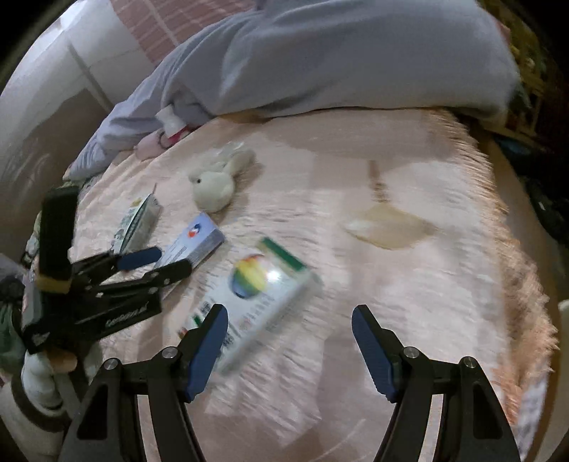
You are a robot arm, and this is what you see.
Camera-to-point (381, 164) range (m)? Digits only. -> 0.179
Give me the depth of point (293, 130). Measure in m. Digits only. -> 0.242
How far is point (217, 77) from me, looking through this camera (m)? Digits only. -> 0.226
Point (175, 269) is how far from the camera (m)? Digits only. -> 0.192
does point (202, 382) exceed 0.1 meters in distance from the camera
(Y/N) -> N
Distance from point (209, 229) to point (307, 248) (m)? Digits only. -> 0.097
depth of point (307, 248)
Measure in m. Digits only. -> 0.174
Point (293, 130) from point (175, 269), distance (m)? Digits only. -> 0.210
